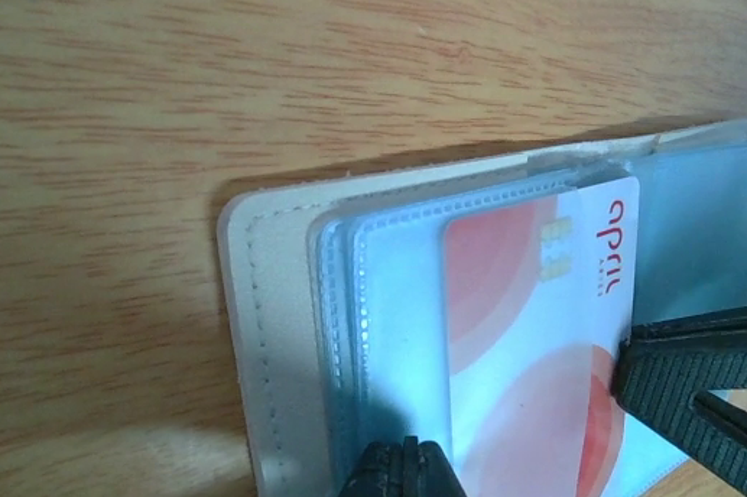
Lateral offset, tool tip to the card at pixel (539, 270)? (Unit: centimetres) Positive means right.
2.5
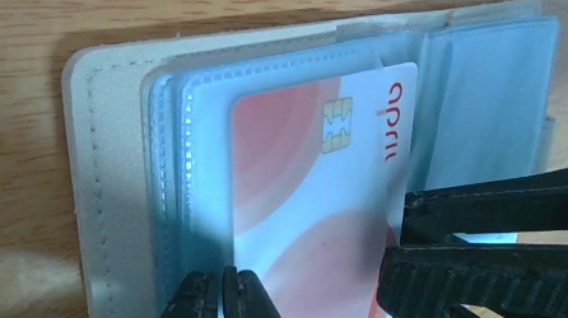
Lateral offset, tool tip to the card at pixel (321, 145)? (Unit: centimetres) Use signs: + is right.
2.0
